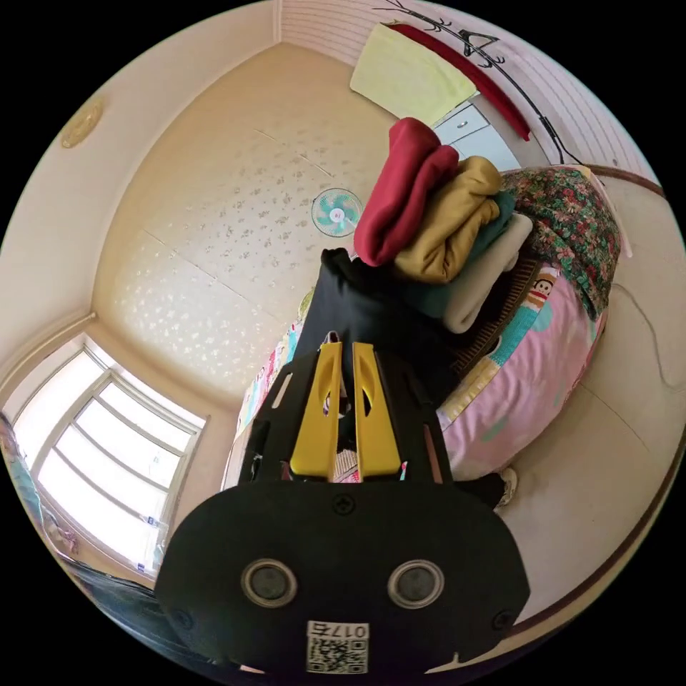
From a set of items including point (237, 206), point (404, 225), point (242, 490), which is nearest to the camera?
point (242, 490)

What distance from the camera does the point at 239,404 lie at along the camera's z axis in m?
2.188

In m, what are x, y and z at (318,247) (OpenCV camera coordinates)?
(-0.217, -0.902, 1.598)

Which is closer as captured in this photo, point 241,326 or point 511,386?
point 511,386

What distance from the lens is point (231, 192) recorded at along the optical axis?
4.060 feet

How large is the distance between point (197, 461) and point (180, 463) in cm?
24.6

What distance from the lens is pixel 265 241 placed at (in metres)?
1.508

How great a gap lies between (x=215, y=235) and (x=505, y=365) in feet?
6.782

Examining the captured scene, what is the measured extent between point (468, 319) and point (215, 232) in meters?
1.985

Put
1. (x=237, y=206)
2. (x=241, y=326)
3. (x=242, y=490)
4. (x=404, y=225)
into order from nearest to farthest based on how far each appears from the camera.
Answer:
(x=242, y=490), (x=404, y=225), (x=237, y=206), (x=241, y=326)

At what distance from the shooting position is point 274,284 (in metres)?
1.696

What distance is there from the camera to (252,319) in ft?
5.919

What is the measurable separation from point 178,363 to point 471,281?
103.14 inches

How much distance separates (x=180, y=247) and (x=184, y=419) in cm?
182.7

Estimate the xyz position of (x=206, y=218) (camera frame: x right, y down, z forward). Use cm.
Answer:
(-120.2, -117.5, 129.3)

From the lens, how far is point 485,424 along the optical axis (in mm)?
244

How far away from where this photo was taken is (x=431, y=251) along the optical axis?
0.686 ft

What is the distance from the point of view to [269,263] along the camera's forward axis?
5.251ft

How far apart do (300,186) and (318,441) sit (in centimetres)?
192.7

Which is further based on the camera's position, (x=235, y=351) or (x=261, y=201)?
(x=235, y=351)

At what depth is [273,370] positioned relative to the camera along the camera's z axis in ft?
5.145

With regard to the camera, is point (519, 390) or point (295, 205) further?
point (295, 205)

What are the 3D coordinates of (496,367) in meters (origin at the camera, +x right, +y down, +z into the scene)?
(0.231, 0.023, 0.252)
